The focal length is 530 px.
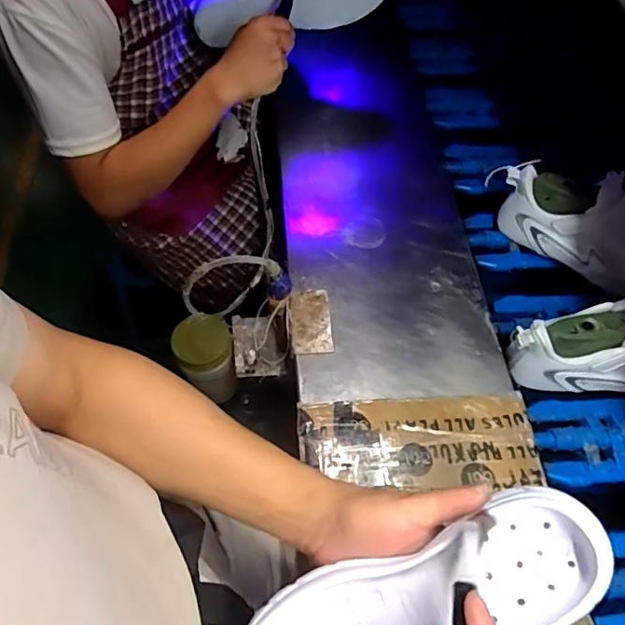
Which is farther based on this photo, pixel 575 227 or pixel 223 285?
pixel 223 285

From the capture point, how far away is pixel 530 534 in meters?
0.377

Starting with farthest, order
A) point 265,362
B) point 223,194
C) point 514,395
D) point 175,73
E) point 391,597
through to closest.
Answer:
point 223,194
point 175,73
point 265,362
point 514,395
point 391,597

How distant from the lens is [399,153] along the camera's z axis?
2.565ft

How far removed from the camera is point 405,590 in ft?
1.240

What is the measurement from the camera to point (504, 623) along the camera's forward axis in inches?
14.39

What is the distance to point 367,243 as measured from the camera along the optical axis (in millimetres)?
703

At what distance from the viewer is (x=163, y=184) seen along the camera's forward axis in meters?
0.672

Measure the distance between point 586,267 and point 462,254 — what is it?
0.157 meters

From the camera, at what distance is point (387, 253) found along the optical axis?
0.694 metres

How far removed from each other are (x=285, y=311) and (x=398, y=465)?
0.220 m

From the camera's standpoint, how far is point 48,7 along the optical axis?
1.744 feet

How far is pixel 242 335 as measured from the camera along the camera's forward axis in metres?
0.681

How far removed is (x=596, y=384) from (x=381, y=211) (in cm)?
33.1

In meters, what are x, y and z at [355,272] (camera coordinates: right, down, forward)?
(0.053, -0.053, 0.675)

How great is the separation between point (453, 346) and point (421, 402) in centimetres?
8.2

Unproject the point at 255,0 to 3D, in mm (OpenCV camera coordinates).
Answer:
(-81, -431, 704)

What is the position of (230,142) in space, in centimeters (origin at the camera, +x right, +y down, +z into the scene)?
(-14.6, -30.3, 91.0)

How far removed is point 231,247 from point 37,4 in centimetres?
44.4

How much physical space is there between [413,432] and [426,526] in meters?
0.184

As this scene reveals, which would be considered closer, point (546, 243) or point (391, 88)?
point (546, 243)

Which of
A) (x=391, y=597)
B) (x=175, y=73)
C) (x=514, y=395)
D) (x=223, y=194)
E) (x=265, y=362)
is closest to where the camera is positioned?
(x=391, y=597)

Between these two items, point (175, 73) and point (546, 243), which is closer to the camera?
point (546, 243)
